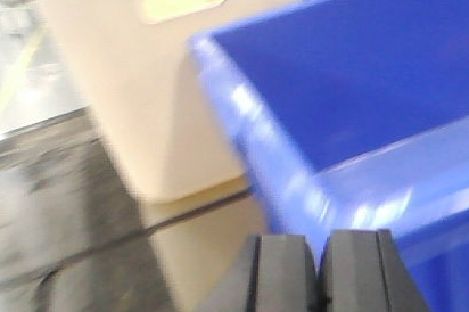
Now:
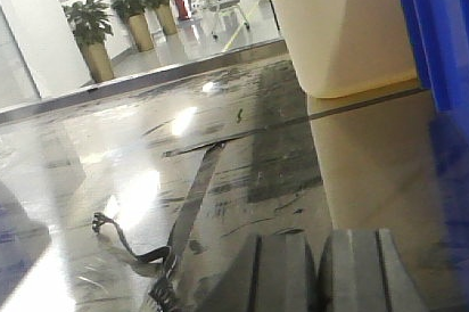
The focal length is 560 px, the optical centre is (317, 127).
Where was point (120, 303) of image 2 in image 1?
out of view
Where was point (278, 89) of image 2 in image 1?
[108, 182]
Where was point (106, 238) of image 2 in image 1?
out of view
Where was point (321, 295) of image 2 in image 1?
on the gripper
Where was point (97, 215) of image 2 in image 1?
out of view
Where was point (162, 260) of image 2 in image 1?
out of view
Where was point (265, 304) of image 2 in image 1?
on the gripper
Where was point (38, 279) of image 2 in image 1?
out of view
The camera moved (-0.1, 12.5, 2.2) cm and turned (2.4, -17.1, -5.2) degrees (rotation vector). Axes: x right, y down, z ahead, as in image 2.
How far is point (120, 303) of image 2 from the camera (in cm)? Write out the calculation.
Match in image 1: out of view, so can't triangulate
Depth by eye ≈ 31.2 cm
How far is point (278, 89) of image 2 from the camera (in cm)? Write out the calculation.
Match in image 1: (108, 182)
Lens distortion: small
With the camera's turn undone = (108, 182) rotated by (-2.4, 17.1, 5.2) degrees = (279, 191)
Parallax in y = 191 − 89 = 102 px
Pixels from centre = 191 − 127 = 64 px
Depth = (focal length × move down − pixels from centre × move ahead) ÷ parallax = (560 × 12.5 − 64 × 2.2) ÷ 102 = (7000 − 140.8) ÷ 102 = 6859.2 ÷ 102 = 67.2 cm
